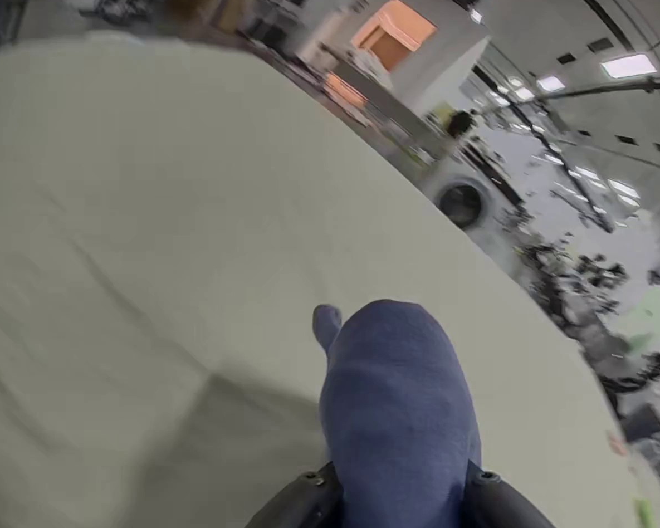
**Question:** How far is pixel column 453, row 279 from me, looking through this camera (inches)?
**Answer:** 25.0 in

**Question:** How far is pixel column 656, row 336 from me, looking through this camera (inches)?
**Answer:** 122.3 in

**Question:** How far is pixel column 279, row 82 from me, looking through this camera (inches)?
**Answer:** 36.4 in

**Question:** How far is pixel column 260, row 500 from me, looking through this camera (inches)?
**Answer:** 6.1 in

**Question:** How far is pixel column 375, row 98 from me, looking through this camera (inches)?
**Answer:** 74.7 in

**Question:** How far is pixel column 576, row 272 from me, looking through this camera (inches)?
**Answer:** 191.0 in

